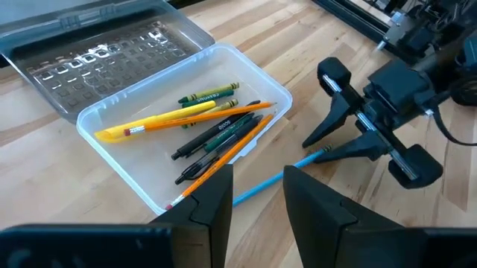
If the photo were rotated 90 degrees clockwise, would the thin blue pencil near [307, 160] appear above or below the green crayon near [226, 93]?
below

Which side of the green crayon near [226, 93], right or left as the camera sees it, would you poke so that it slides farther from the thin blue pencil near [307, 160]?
right

